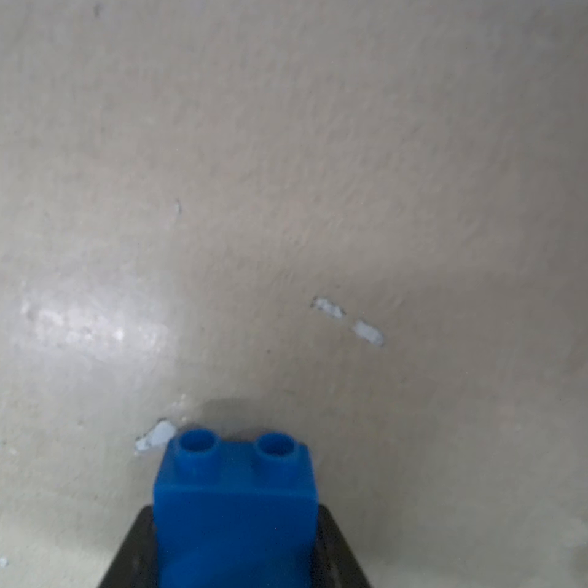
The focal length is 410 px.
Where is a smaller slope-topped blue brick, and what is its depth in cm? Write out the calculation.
Position in the image: (234, 493)
Edge pixels: (156, 532), (313, 544)
Size in pixels = √((313 − 156)² + (544 − 532)²) = 157 px
Physical size ≈ 3.1 cm
Distance from the camera = focal length × physical size / size in pixels = 410 × 3.1 / 157 = 8.1 cm
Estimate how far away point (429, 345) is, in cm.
8.5
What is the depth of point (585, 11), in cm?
6.9
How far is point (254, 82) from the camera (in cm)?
7.6
